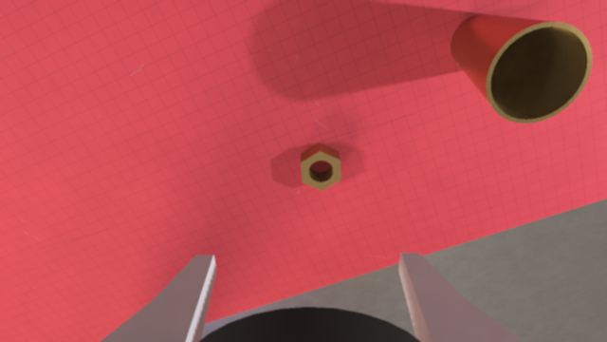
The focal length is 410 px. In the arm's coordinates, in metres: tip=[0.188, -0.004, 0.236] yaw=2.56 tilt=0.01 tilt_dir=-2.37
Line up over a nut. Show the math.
Nut: at (324, 176)
Where the gripper would land: (304, 84)
Error right in the image ≈ 0.019 m
Error up in the image ≈ -0.093 m
Image right, in the arm's axes = (cos(yaw), sin(yaw)) = (cos(2.56), sin(2.56)) = (-0.836, 0.549)
Image up, in the arm's axes = (-sin(yaw), cos(yaw)) = (-0.549, -0.836)
Move = error right × image right + error up × image up = 0.019 × (-0.836, 0.549) + (-0.093) × (-0.549, -0.836) = (0.035, 0.088) m
Goal = tip + move = (0.188, -0.004) + (0.035, 0.088) = (0.223, 0.084) m
Distance to move = √(0.035² + 0.088²) = 0.095 m
Lined up before the move (within 0.02 m)? 0.095 ≥ 0.02, so no
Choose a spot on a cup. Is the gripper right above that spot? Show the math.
Cup: at (525, 66)
Where the gripper would land: (304, 84)
Error right in the image ≈ 0.176 m
Error up in the image ≈ 0.027 m
Image right, in the arm's axes = (cos(yaw), sin(yaw)) = (cos(2.56), sin(2.56)) = (-0.836, 0.549)
Image up, in the arm's axes = (-sin(yaw), cos(yaw)) = (-0.549, -0.836)
Move = error right × image right + error up × image up = 0.176 × (-0.836, 0.549) + 0.027 × (-0.549, -0.836) = (-0.162, 0.074) m
Goal = tip + move = (0.188, -0.004) + (-0.162, 0.074) = (0.026, 0.070) m
Distance to move = √((-0.162)² + 0.074²) = 0.178 m
Lined up (within 0.02 m)? 0.178 ≥ 0.02, so no
